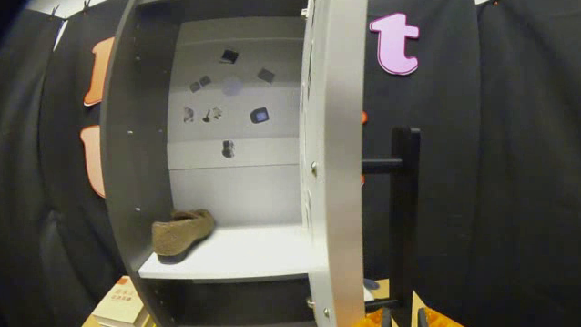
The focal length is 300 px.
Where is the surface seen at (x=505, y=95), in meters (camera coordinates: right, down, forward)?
(0.712, -0.297, 0.810)

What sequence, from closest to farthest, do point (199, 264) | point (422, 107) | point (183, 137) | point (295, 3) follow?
point (199, 264), point (295, 3), point (183, 137), point (422, 107)

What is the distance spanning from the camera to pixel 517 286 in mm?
740

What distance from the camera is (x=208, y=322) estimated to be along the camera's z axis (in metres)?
0.55

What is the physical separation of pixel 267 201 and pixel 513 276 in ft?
2.94

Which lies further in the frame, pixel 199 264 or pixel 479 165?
pixel 479 165

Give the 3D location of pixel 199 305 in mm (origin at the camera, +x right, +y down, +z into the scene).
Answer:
(-250, 369, 628)

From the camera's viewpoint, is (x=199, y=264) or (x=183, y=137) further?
(x=183, y=137)

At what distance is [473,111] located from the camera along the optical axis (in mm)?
882

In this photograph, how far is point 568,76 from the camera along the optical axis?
0.55m

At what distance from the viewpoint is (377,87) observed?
0.89 meters

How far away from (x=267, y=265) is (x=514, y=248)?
87.0cm

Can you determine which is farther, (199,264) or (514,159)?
(514,159)

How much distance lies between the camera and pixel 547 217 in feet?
2.12

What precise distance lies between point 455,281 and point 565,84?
92.3 centimetres

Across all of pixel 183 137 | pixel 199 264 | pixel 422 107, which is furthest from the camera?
pixel 422 107

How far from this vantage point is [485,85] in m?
0.87

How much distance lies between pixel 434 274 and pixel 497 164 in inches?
20.73

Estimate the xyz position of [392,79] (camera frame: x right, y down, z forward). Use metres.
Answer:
(0.309, -0.315, 0.886)

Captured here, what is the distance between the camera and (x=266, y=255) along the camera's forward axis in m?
0.52

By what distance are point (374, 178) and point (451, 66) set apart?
52.7 cm

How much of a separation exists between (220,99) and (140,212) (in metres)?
0.37

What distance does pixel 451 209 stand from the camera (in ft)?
2.98
